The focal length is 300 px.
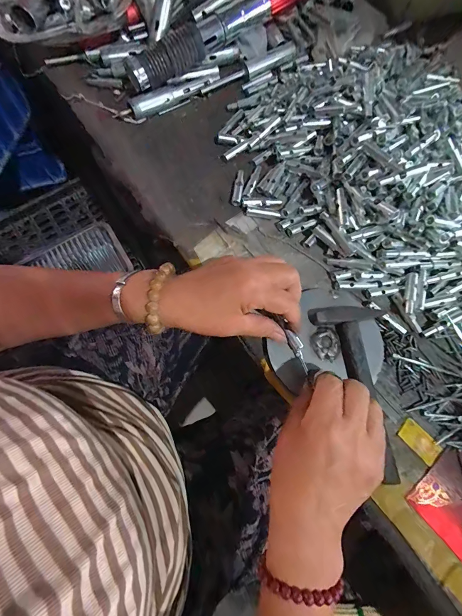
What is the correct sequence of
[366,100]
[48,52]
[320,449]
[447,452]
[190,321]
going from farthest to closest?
1. [48,52]
2. [366,100]
3. [447,452]
4. [190,321]
5. [320,449]

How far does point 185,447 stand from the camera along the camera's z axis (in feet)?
1.430

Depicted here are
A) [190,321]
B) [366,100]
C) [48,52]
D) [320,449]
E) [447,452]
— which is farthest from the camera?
[48,52]

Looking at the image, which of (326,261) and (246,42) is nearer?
(326,261)

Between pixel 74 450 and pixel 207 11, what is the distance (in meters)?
0.556

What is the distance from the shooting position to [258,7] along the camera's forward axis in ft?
1.347

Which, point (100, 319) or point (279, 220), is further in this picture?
point (279, 220)

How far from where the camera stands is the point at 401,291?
14.05 inches

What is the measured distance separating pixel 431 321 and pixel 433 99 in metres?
0.271

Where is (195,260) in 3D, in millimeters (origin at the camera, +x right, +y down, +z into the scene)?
(-42, -56, 358)

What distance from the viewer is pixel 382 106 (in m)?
0.364

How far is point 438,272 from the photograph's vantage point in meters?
0.357

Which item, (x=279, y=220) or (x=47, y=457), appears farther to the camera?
(x=279, y=220)

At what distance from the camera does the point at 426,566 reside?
281 mm

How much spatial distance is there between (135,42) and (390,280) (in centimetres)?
48.9

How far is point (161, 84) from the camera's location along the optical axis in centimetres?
40.5

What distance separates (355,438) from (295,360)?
0.337ft

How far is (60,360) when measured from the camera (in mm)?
429

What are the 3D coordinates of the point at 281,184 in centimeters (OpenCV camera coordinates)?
(6.6, -16.0, 39.1)

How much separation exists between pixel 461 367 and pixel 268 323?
9.04 inches

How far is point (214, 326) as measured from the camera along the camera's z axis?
28.8 cm

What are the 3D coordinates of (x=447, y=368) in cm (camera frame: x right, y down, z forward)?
(24.5, 6.9, 34.3)

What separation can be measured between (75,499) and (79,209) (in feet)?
2.334
